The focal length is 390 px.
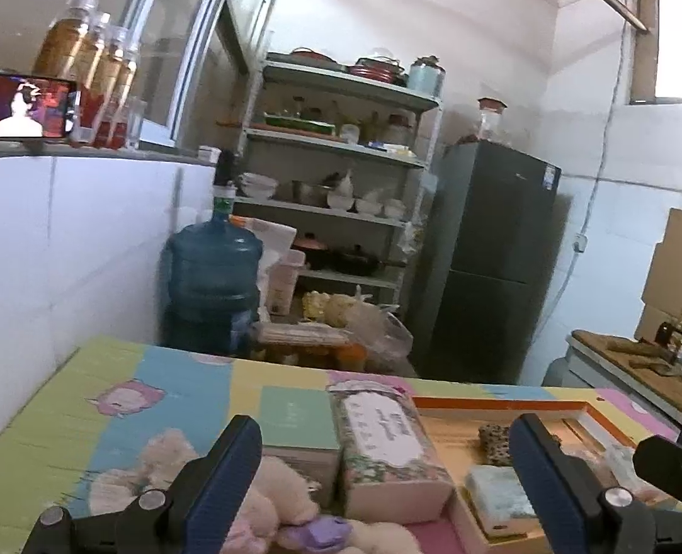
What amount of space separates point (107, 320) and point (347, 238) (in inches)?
70.47

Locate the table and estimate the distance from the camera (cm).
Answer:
(77, 410), 32.8 cm

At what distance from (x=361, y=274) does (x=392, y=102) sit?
3.453 feet

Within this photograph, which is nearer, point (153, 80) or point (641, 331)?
point (153, 80)

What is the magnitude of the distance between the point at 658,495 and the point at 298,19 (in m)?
2.651

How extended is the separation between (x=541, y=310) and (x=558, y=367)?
79.3cm

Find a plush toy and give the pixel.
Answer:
(291,511)

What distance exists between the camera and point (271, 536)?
20.7 cm

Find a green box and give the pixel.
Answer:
(297, 429)

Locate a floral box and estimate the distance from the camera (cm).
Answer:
(392, 461), 27.5 cm

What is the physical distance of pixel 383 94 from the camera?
2.011 meters

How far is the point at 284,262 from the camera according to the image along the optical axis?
4.854 ft

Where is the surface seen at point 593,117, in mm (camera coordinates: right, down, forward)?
(1497, -1035, 1854)

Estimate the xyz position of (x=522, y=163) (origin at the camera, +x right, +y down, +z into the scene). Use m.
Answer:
(0.952, -0.632, 1.845)

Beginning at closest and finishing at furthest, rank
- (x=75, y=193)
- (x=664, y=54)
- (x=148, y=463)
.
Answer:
(x=148, y=463), (x=75, y=193), (x=664, y=54)

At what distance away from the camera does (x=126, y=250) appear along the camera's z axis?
2.219 feet

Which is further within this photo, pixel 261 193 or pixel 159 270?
pixel 261 193

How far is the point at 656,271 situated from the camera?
52.96 inches

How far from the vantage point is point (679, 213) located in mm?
1231

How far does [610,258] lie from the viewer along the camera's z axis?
1676 millimetres

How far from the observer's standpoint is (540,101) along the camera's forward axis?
2360 mm
